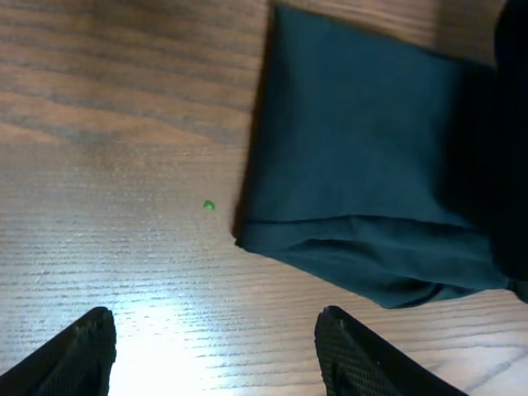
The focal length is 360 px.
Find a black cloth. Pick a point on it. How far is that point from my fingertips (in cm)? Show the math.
Where the fingertips would meet: at (214, 324), depth: about 9.5 cm
Black cloth: at (374, 207), depth: about 25.6 cm
Forward = object depth - fingertip depth = 25.6 - 9.5 = 16.1 cm
Right of the fingertips: about 11.4 cm
Down from the fingertips: about -2.7 cm
Straight-line distance = sqrt(forward^2 + right^2 + down^2) = sqrt(16.1^2 + 11.4^2 + (-2.7)^2) = 19.9 cm
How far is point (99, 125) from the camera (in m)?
0.205
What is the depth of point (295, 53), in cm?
23.1
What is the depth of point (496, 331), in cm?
31.6
